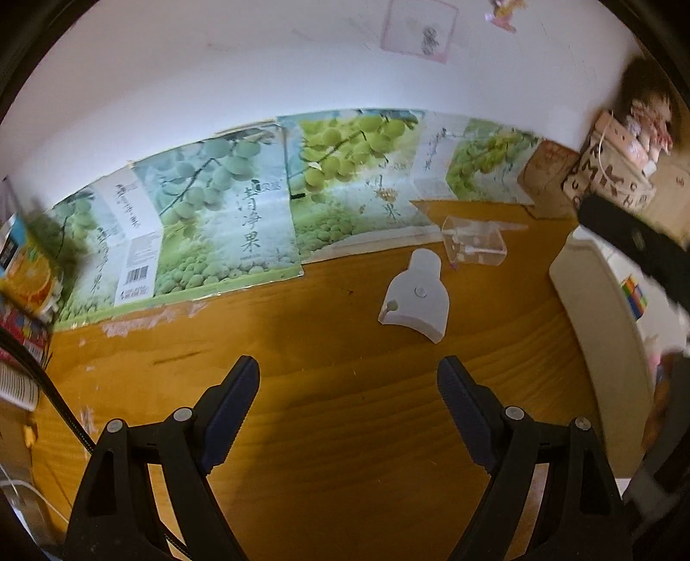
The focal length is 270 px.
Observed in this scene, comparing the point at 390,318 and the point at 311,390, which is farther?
the point at 390,318

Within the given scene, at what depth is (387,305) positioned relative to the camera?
0.666 feet

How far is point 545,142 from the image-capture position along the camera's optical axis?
0.28m

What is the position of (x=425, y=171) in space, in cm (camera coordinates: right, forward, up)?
(10.2, 30.5, 15.1)

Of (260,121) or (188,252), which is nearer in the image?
(260,121)

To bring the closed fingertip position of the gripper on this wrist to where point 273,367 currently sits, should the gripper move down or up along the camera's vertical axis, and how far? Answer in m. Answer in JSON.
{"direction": "down", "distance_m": 0.025}

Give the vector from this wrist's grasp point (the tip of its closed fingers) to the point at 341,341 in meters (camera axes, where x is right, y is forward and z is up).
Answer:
(-0.003, 0.075, -0.006)

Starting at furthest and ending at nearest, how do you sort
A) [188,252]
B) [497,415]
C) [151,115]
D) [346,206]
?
[346,206], [188,252], [151,115], [497,415]

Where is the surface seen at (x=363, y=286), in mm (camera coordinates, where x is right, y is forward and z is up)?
(15, 233, 2)

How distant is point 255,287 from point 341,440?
145 mm

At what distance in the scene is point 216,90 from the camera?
0.16 m

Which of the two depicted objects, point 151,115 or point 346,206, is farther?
point 346,206

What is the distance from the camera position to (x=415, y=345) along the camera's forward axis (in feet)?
0.68

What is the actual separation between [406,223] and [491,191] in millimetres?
172

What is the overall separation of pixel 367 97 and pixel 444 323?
216 mm

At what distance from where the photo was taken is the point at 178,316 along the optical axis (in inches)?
8.02

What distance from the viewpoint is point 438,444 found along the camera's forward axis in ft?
0.54

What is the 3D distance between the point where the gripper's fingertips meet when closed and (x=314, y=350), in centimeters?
7.5

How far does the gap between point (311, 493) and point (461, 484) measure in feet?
0.37

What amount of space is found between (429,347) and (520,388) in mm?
99

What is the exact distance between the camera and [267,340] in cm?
20.1

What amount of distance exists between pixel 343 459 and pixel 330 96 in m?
0.30

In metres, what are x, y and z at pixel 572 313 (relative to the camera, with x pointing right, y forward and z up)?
(0.257, 0.217, -0.028)

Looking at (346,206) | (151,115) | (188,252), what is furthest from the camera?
(346,206)

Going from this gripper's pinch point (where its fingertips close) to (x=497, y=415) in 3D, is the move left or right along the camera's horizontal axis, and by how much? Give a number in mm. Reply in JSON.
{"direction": "right", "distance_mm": 50}

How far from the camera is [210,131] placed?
0.19m

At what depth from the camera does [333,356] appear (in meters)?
0.20
